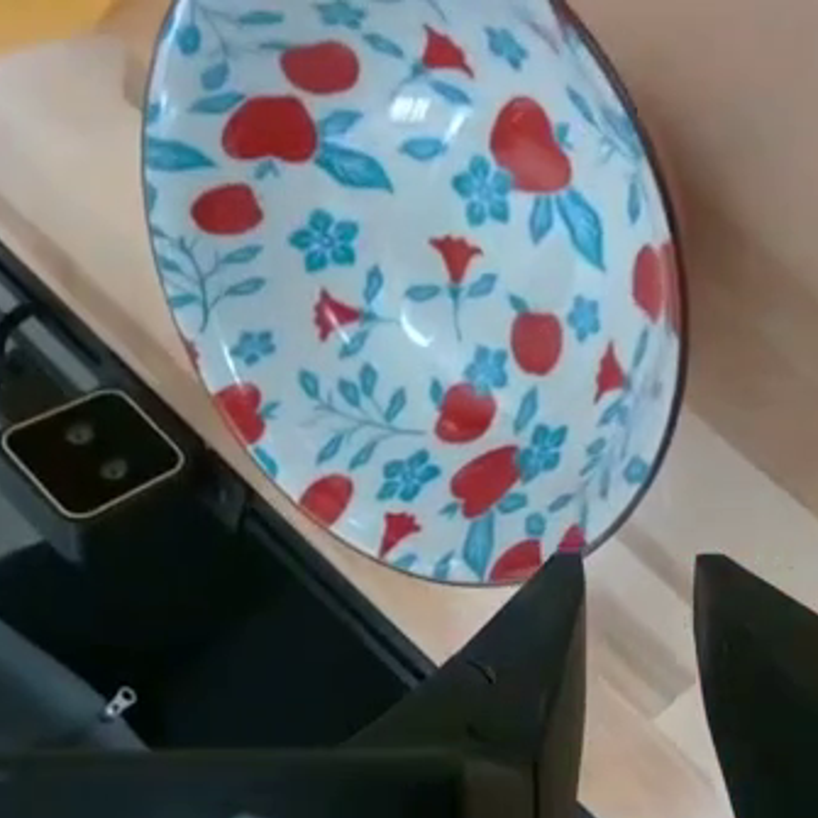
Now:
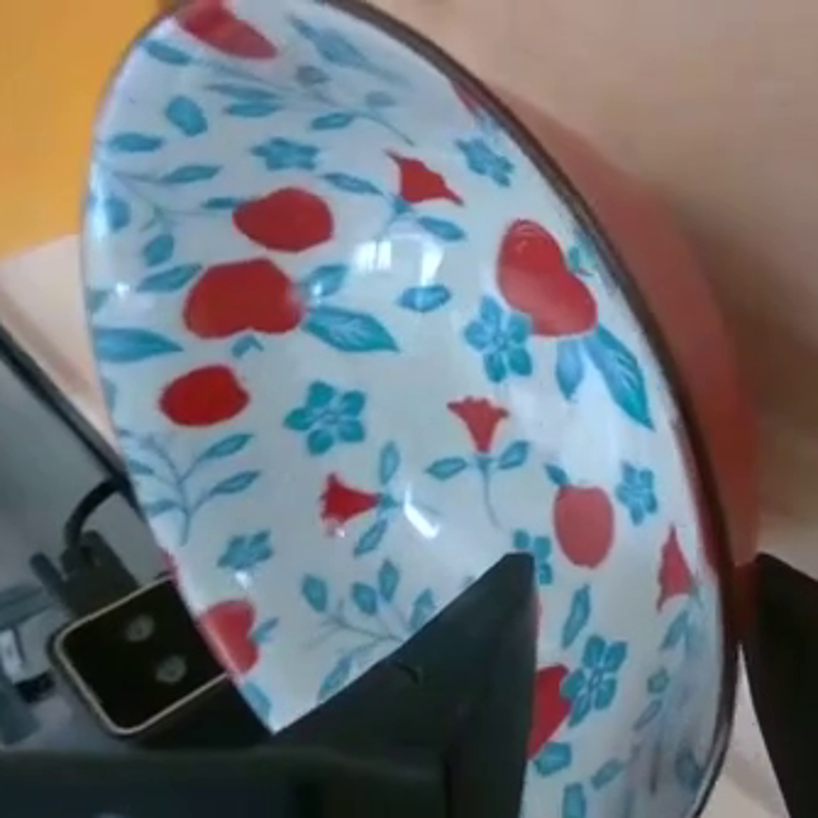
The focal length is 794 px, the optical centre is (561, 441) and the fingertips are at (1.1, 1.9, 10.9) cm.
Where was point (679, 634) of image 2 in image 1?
[613, 414]
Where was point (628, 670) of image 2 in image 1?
[570, 443]
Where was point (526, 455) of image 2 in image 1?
[493, 286]
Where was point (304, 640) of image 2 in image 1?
[302, 420]
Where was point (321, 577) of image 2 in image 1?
[313, 372]
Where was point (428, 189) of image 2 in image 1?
[448, 60]
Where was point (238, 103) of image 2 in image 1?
out of view
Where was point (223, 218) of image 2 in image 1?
[273, 58]
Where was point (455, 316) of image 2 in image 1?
[447, 167]
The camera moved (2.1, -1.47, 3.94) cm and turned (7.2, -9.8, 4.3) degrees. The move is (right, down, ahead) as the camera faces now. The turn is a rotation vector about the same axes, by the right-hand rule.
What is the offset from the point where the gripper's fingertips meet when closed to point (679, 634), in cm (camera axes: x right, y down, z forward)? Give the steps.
In image 1: (613, 414)
Lens distortion: small
Corrected for the turn = (613, 414) rotated by (-7.2, 9.8, -4.3) degrees = (754, 506)
Parallax in y = 506 - 634 = -128 px
Pixels from centre = 506 - 441 = 65 px
Depth = (focal length * move down - pixels from centre * move ahead) / parallax = (794 * (-1.47) - 65 * 3.94) / (-128) = (-1167.18 - 256.1) / (-128) = -1423.28 / (-128) = 11.1 cm
Right of the camera = (x - centre x) * depth / focal length = (679 - 561) * 11.1 / 794 = 1.6 cm
Down from the camera = (y - centre y) * depth / focal length = (634 - 441) * 11.1 / 794 = 2.7 cm
From the fingertips = (right, down, depth) - fingertips = (1.6, 2.7, 11.1) - (1.1, 1.9, 10.9) = (0.5, 0.8, 0.2) cm
Would the fingertips close on that exact spot? yes
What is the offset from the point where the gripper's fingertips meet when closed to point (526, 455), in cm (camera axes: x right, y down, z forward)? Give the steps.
In image 1: (493, 286)
Lens distortion: small
Corrected for the turn = (493, 286) rotated by (-7.2, 9.8, -4.3) degrees = (622, 388)
Parallax in x = 622 - 526 = 96 px
Pixels from centre = 622 - 561 = 61 px
Depth = (focal length * move right - pixels from centre * move ahead) / parallax = (794 * 2.1 - 61 * 3.94) / 96 = (1667.4 - 240.34) / 96 = 1427.06 / 96 = 14.9 cm
Right of the camera = (x - centre x) * depth / focal length = (526 - 561) * 14.9 / 794 = -0.7 cm
Down from the camera = (y - centre y) * depth / focal length = (455 - 441) * 14.9 / 794 = 0.3 cm
From the fingertips = (right, down, depth) - fingertips = (-0.7, 0.3, 14.9) - (1.1, 1.9, 10.9) = (-1.8, -1.6, 4.0) cm
Would the fingertips close on that exact spot? no
